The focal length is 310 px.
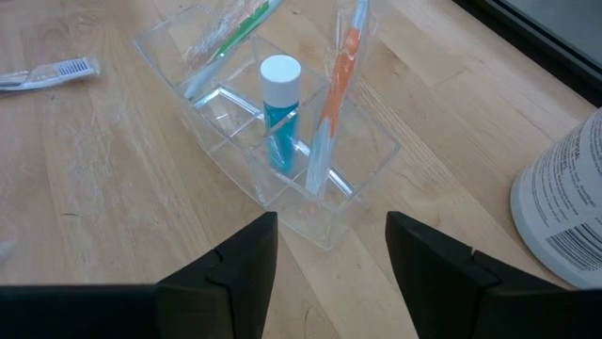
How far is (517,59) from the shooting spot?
0.981 ft

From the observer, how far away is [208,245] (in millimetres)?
216

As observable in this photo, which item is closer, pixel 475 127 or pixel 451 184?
pixel 451 184

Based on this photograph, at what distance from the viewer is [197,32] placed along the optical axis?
32.5 centimetres

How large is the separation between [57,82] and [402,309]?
0.36 meters

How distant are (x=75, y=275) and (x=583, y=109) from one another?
42.9 centimetres

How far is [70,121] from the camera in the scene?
271 millimetres

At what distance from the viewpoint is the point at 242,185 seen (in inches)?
9.34

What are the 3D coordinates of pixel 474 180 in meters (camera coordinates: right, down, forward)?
(0.135, 0.007, 0.237)

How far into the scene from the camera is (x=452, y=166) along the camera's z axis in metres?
0.24

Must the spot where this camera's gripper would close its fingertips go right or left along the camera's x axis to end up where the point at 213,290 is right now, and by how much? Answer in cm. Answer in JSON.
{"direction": "left", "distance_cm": 2.7}

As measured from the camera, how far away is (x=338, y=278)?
0.668 feet

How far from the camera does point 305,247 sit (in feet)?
0.70

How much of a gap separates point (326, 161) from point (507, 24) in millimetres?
270

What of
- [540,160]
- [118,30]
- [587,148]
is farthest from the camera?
[118,30]

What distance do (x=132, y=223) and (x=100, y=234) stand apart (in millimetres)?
23

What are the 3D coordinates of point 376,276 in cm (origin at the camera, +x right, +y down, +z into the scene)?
(5.0, 7.1, 20.4)

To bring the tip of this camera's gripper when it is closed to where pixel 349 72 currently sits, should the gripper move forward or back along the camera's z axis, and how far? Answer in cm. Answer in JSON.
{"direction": "forward", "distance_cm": 5.6}

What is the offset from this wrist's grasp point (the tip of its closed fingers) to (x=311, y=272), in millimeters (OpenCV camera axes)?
(-4, 50, 96)

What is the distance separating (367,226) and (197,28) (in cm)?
27.4

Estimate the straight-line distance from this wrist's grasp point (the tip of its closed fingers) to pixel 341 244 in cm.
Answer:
11.2

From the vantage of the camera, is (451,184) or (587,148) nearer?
(587,148)

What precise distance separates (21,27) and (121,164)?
237 mm

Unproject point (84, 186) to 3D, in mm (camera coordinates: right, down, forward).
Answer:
(-173, 13, 239)

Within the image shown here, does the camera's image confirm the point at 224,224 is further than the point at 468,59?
No

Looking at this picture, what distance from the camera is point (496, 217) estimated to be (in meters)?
0.22

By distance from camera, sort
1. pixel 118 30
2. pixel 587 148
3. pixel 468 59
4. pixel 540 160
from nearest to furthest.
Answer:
pixel 587 148 → pixel 540 160 → pixel 468 59 → pixel 118 30
